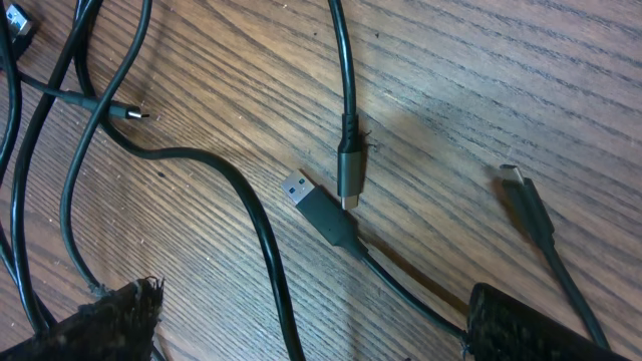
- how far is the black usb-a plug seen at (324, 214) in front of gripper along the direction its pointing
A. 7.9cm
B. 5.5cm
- B.
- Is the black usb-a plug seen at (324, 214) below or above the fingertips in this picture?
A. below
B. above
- B.
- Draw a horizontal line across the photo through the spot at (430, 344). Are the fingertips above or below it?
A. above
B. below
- A.
